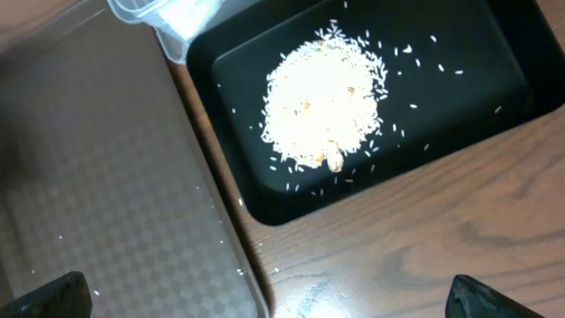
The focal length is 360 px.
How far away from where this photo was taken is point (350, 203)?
1.110 feet

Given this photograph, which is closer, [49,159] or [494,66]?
[494,66]

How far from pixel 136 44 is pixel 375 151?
0.269 meters

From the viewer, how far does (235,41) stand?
0.356 meters

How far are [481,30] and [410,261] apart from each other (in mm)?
211

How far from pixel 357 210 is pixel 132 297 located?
0.831 ft

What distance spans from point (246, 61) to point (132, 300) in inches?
10.90

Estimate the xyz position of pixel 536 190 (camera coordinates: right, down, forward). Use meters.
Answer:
(0.213, 0.027, 0.312)

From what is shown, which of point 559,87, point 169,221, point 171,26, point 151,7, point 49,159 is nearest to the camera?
point 151,7

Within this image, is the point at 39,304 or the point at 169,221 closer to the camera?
the point at 39,304

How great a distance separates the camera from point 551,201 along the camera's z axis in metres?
0.310

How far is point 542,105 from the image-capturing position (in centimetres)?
30.8

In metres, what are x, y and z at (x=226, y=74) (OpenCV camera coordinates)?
(-0.057, -0.084, 0.362)

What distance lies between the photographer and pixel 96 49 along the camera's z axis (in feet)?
1.275

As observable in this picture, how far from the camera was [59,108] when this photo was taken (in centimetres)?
39.5

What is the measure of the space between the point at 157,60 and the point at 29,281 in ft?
0.960

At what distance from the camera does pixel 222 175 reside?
0.361 meters

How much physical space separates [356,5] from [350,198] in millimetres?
178

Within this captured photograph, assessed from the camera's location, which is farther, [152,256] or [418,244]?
[152,256]

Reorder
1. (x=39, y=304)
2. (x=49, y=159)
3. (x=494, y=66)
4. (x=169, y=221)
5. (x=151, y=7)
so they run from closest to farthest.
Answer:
(x=39, y=304)
(x=151, y=7)
(x=494, y=66)
(x=169, y=221)
(x=49, y=159)

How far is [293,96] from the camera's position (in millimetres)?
349

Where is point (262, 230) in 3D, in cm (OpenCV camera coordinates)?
(-1.9, 7.0, 35.2)

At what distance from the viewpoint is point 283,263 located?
0.347 metres
